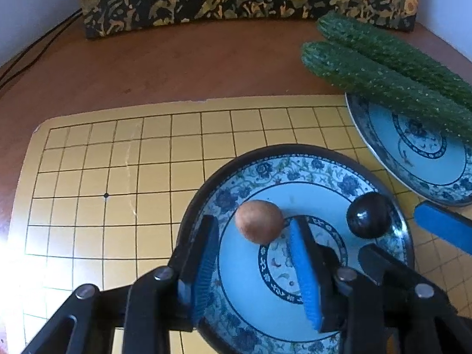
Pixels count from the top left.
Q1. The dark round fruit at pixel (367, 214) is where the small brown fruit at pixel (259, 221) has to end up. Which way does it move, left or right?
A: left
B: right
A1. B

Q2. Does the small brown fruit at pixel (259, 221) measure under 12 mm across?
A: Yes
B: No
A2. B

